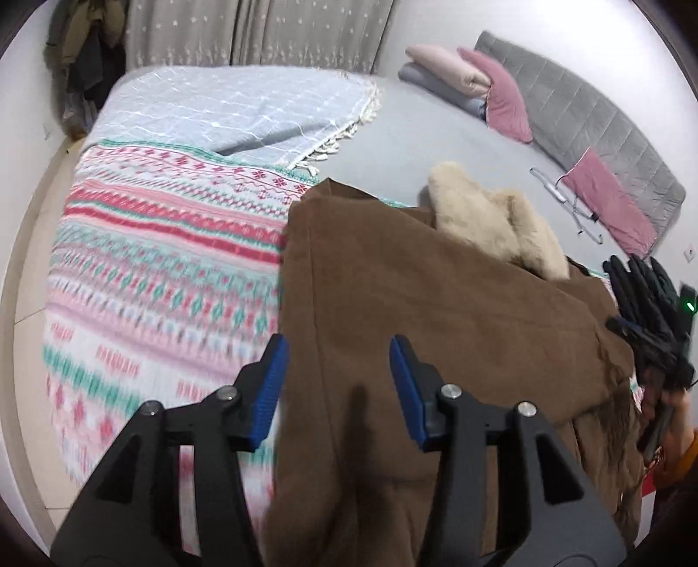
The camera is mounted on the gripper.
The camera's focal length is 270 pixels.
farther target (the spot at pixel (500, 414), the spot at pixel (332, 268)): spot at pixel (332, 268)
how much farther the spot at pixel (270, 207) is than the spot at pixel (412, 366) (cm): 17
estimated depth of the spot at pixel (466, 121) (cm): 91
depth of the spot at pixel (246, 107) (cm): 44
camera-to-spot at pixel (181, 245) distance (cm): 21
